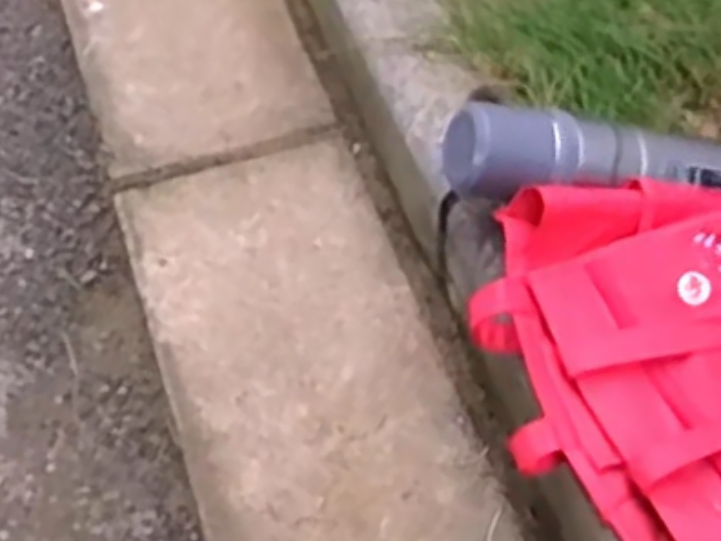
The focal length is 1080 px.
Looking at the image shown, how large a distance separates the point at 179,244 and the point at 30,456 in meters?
0.243

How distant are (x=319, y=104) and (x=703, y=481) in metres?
0.613

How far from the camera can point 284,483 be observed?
34.39 inches

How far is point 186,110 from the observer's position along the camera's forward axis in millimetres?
1137

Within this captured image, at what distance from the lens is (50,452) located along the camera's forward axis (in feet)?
2.960

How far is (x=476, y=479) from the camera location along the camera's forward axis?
2.858 feet

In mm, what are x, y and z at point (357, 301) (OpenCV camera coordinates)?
(-2, 29, 986)

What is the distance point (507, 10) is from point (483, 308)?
37.3 cm

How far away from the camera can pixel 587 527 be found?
0.727m

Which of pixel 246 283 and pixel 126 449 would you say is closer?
pixel 126 449

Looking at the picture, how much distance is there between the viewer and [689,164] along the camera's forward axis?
846mm

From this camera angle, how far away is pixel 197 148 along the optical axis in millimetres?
1106

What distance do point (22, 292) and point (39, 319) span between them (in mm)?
39

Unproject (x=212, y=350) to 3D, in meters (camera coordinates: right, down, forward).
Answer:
(-0.130, 0.071, 0.960)

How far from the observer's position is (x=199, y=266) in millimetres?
1016

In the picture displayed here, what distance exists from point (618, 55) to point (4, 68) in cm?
65.4

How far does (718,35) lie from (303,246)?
43.4cm

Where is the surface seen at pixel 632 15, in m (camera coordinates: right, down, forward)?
(0.260, -0.242, 1.031)

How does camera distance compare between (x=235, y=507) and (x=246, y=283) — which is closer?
(x=235, y=507)

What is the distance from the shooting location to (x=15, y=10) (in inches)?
49.50
